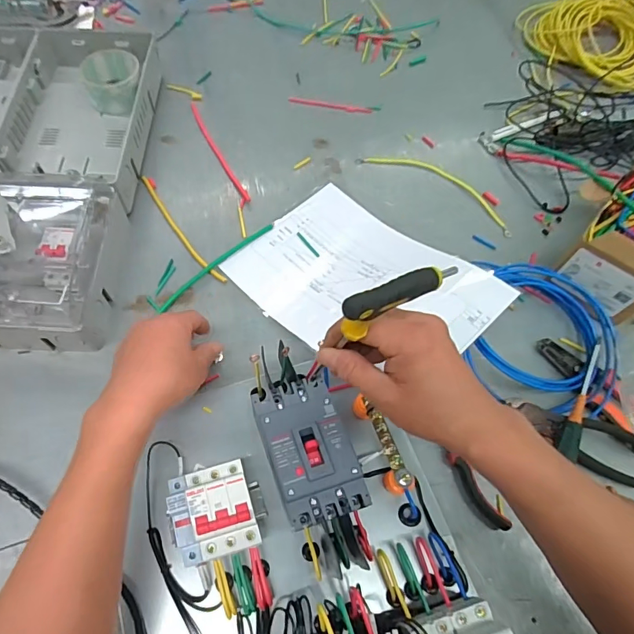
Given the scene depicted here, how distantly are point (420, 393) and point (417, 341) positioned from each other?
0.037 m

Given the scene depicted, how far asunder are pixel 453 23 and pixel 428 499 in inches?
31.43

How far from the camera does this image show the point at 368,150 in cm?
67.6

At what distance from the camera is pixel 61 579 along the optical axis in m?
0.255

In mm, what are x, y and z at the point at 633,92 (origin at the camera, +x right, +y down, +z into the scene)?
(489, -344, 777)

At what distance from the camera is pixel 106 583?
0.283 m

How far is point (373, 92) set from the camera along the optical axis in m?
0.739

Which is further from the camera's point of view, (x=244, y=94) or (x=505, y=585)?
(x=244, y=94)

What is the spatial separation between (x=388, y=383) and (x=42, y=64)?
71.5 centimetres

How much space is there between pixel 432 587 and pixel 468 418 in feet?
0.673

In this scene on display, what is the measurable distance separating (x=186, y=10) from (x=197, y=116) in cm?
26.7

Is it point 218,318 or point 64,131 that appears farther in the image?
point 64,131

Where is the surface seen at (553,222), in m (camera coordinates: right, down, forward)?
(0.314, -0.122, 0.637)

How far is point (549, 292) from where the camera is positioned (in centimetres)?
57.6

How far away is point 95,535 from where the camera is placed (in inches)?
11.05

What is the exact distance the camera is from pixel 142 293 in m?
0.529

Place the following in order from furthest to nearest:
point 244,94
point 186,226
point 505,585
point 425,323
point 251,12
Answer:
point 251,12, point 244,94, point 186,226, point 505,585, point 425,323

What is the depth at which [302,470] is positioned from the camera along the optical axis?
377 mm

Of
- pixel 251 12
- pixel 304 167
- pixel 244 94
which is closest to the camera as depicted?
pixel 304 167

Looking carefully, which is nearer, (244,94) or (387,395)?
(387,395)

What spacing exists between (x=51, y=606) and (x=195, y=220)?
0.469 m

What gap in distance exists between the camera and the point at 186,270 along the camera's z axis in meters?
0.551

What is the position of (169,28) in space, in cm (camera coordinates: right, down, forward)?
(-25.7, -48.9, 77.0)
